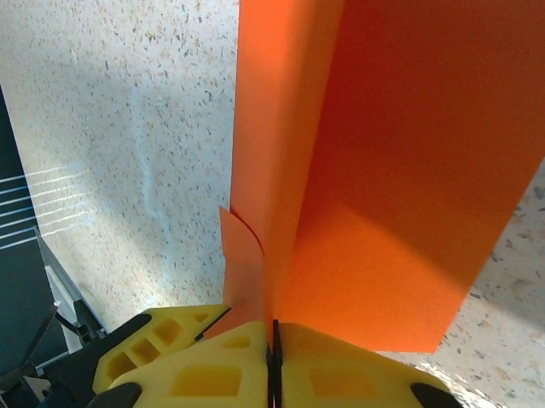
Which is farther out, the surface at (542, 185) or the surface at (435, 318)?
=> The surface at (435, 318).
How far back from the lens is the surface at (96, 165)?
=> 29.6 centimeters.
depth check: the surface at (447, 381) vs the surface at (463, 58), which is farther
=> The surface at (447, 381).
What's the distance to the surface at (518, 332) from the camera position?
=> 9.2 centimeters.
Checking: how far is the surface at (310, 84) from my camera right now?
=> 11.0 centimeters.
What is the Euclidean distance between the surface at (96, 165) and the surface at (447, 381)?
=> 27.2 centimeters.
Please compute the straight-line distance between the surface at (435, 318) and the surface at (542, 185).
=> 4.5 centimeters.
